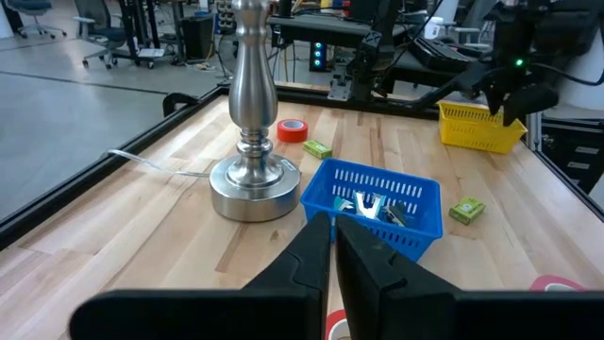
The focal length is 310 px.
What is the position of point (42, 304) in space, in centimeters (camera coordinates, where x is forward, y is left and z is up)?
(28.0, 24.2, -12.2)

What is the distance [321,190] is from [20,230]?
35.5cm

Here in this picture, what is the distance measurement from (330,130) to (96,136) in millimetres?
2183

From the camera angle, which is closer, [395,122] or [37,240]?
[37,240]

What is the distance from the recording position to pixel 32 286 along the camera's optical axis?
294 millimetres

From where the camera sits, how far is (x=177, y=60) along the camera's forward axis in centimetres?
376.0

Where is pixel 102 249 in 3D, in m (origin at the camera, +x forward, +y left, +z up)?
(0.337, 0.225, -0.086)

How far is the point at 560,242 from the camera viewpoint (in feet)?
1.273

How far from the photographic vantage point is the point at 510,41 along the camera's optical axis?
0.474 m

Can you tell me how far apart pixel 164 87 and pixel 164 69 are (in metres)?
0.679

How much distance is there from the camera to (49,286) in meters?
0.295

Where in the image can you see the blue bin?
[415,222]

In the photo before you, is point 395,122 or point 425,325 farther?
point 395,122

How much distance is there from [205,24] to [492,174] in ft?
13.046

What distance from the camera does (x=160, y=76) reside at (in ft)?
11.184

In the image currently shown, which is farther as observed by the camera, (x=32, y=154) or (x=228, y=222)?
(x=32, y=154)

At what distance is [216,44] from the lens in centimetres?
428.6

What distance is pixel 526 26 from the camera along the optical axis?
46.0cm
